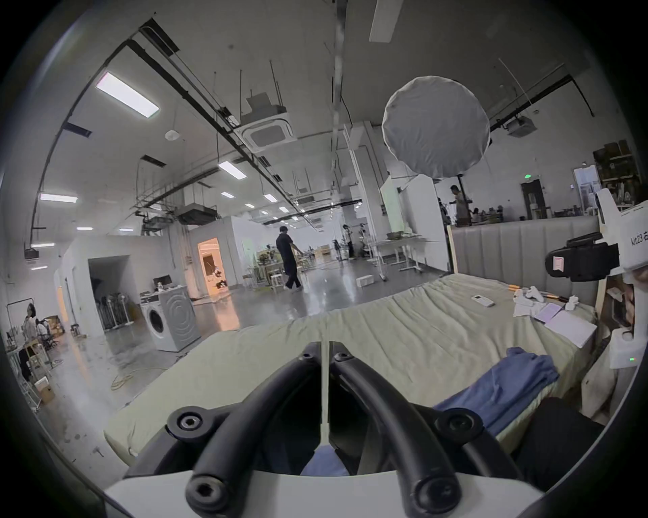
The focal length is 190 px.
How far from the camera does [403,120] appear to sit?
1.075m

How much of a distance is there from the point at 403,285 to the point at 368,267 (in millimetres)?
2411

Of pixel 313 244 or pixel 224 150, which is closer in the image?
pixel 224 150

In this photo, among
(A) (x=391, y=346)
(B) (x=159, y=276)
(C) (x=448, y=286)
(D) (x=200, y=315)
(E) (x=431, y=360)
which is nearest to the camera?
(E) (x=431, y=360)

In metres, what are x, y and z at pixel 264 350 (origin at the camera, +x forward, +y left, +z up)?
(0.881, 0.305, -0.460)

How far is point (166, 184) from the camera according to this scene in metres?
5.241

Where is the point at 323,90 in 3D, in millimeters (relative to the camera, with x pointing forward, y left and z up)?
(3868, 15, 4560)

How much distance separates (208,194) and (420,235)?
7.540 m

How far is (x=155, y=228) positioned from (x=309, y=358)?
8289 mm

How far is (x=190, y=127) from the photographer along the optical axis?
354.3 centimetres

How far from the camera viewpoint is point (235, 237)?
21.895ft

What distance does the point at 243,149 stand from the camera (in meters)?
4.114

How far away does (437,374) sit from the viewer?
0.443 metres

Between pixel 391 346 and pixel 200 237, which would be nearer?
pixel 391 346

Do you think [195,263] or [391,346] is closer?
[391,346]

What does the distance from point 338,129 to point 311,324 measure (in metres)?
6.653

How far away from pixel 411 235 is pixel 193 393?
3.975 m

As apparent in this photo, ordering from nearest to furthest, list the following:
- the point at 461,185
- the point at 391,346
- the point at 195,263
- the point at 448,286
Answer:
the point at 391,346 < the point at 448,286 < the point at 461,185 < the point at 195,263

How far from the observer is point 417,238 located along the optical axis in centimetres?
355.4

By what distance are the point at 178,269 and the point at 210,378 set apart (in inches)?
290.53

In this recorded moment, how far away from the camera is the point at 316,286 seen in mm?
4614

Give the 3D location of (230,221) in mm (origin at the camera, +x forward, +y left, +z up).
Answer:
(6691, 3598, 1458)

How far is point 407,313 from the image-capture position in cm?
93.7
